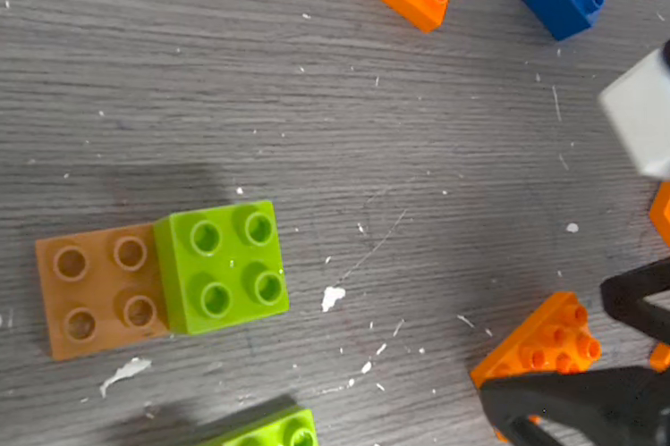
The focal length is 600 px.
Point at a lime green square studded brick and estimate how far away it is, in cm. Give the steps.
Location: (217, 248)
Edge pixels: (163, 277), (282, 259)
Size in pixels = √((282 − 163)² + (277 − 259)²) = 120 px
True size ≈ 3.4 cm
Depth = focal length × true size ÷ size in pixels = 600 × 3.4 ÷ 120 = 17.0 cm
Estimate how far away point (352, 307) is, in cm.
22.3
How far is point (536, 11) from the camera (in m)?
0.288
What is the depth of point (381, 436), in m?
0.224
